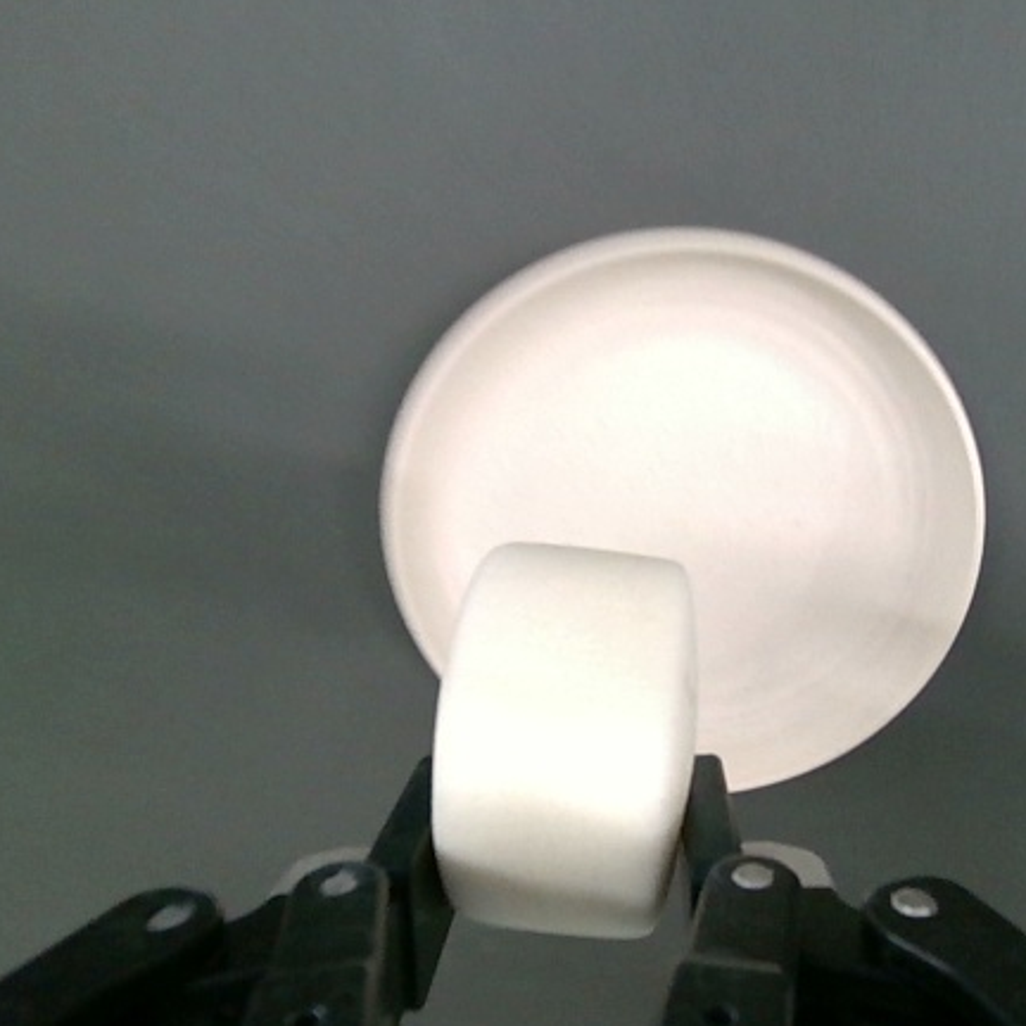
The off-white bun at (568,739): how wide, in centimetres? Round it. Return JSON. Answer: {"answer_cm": 4}
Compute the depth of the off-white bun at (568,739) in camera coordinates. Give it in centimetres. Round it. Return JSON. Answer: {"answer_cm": 13}
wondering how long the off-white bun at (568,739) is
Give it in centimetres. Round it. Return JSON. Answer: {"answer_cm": 6}
